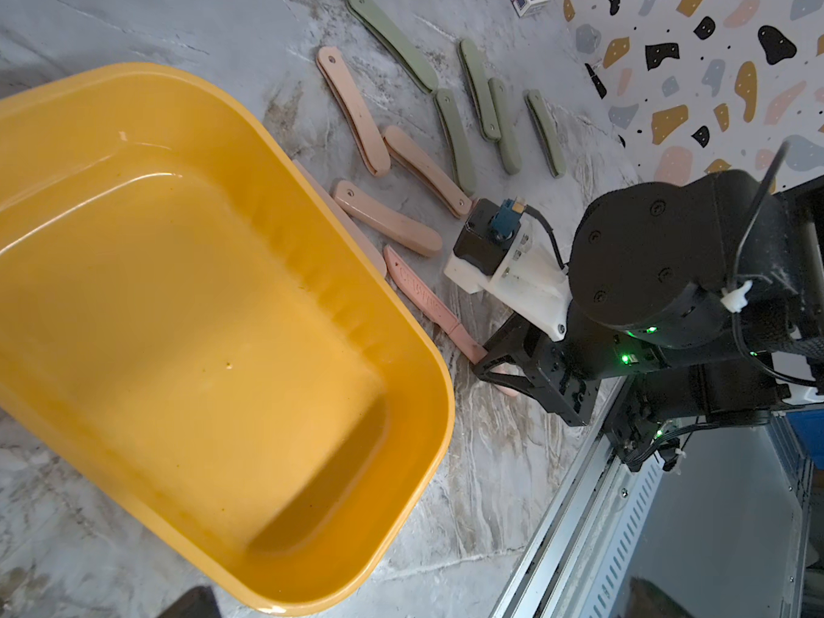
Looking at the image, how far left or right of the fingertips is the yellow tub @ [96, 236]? 172 mm to the left, more or less.
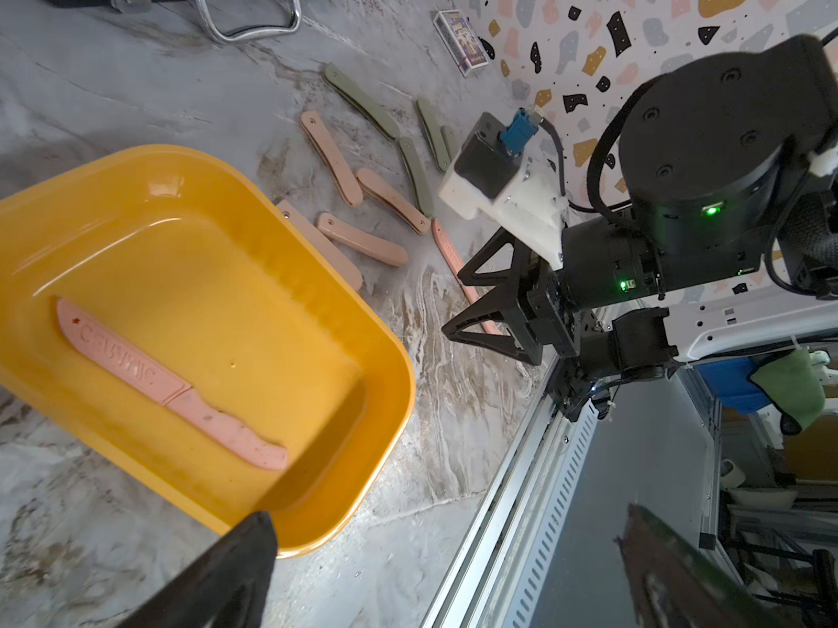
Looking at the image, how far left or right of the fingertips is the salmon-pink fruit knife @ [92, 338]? 221 mm to the left, more or less.
